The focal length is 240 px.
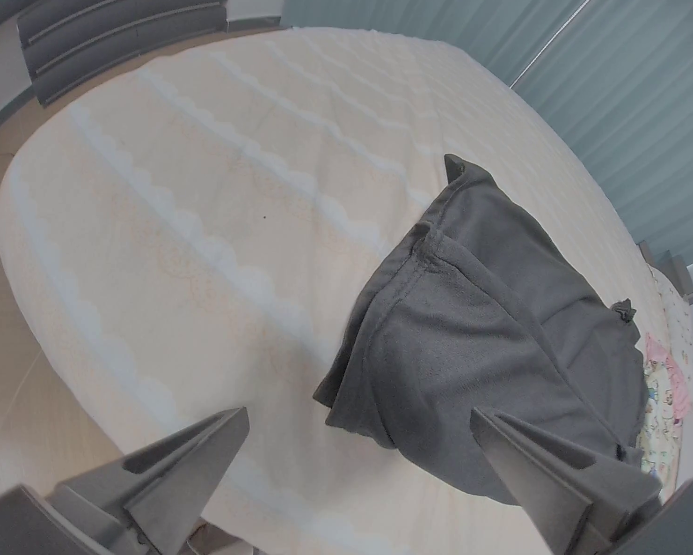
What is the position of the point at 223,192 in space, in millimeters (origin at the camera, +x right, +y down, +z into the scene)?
(-80, -56, 146)

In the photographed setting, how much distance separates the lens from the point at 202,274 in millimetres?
122

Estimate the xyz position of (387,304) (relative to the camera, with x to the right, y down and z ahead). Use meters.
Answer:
(0.024, 0.016, 0.144)

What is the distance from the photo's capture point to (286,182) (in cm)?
16.5

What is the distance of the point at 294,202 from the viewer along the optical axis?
0.160m

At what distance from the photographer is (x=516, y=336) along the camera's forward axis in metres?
0.159

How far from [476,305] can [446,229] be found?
6.3 cm

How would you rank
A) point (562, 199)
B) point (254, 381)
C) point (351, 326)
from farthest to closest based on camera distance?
1. point (562, 199)
2. point (351, 326)
3. point (254, 381)

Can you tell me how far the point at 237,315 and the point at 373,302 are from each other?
0.251 feet

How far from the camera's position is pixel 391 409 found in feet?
0.375

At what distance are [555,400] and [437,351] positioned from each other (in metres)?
0.152

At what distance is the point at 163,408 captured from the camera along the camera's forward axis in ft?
0.300

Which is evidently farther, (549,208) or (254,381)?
(549,208)

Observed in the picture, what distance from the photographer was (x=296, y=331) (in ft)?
0.416

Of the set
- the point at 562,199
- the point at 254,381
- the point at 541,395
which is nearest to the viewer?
the point at 254,381

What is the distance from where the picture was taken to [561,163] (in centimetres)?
52.1

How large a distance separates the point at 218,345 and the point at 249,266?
0.046 m

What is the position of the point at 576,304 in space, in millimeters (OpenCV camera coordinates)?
(279, 28, 223)

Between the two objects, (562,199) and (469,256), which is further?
(562,199)

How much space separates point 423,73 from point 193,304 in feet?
1.756

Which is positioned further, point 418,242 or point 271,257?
point 418,242

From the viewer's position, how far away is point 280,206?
6.10 inches

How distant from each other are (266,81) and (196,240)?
20.6 centimetres
